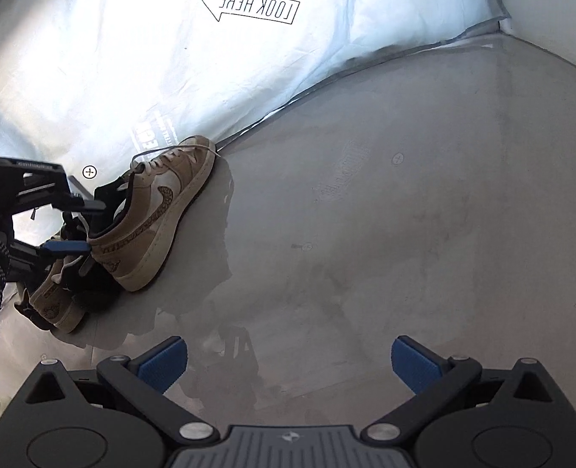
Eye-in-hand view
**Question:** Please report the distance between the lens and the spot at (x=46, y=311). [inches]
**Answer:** About 13.1 in

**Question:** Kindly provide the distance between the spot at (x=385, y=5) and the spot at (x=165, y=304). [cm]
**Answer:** About 54.3 cm

